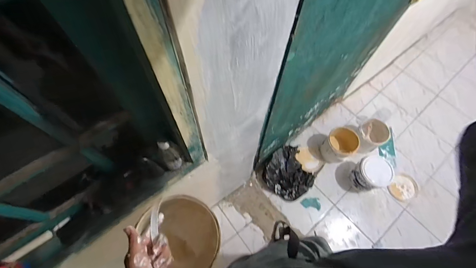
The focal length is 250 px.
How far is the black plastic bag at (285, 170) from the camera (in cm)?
155.4
